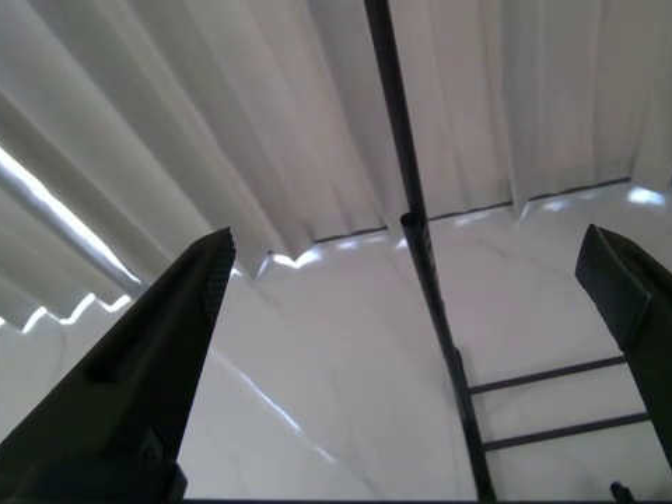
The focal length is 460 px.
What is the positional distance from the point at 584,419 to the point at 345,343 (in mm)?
655

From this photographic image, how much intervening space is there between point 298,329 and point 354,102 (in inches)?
27.32

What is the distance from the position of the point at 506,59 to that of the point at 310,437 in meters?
1.094

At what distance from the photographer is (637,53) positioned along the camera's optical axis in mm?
1086

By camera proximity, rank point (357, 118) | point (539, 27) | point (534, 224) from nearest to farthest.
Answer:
point (539, 27)
point (357, 118)
point (534, 224)

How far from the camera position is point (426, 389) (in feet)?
3.891

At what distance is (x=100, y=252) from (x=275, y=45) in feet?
2.987

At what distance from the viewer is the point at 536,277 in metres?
1.285

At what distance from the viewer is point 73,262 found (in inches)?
61.44

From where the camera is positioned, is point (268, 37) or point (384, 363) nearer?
point (268, 37)

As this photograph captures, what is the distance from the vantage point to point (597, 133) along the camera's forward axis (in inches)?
50.45

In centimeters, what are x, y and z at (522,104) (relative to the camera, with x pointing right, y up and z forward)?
(51.3, 40.6, 120.8)

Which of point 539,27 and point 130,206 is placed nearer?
point 539,27

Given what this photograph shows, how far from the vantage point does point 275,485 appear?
1.156 m

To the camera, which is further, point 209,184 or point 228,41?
point 209,184

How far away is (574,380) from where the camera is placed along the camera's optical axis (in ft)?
3.526

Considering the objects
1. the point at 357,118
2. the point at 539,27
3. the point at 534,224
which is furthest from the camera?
the point at 534,224

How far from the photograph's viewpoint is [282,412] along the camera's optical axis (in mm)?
1276

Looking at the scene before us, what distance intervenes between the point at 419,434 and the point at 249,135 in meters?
0.919

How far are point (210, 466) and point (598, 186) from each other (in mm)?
1428

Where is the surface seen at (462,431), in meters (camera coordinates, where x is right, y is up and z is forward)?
(0.310, -0.440, 1.087)

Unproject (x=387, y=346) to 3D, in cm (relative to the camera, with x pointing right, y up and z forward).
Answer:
(14.9, -27.1, 130.2)

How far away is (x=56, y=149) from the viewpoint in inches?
49.16
